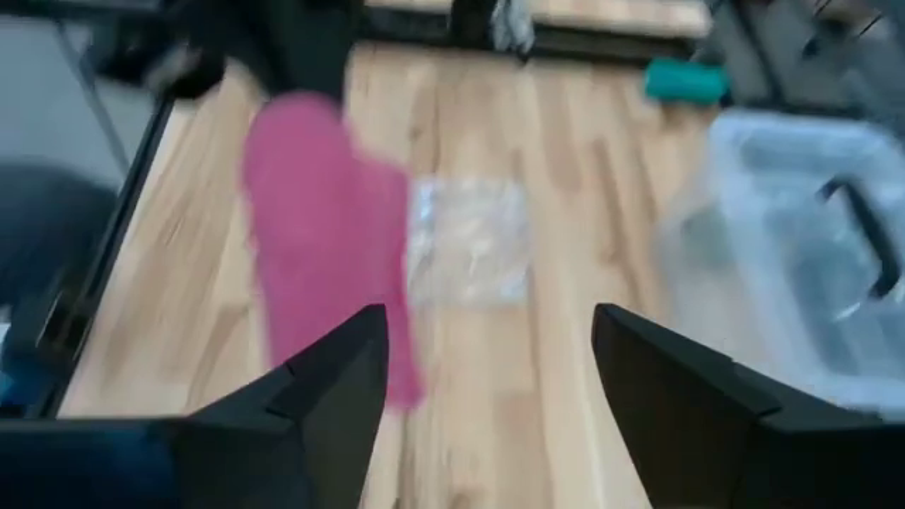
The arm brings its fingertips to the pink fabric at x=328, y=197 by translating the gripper 5.6 centimetres to the left, 1.5 centimetres up and 6.8 centimetres forward.
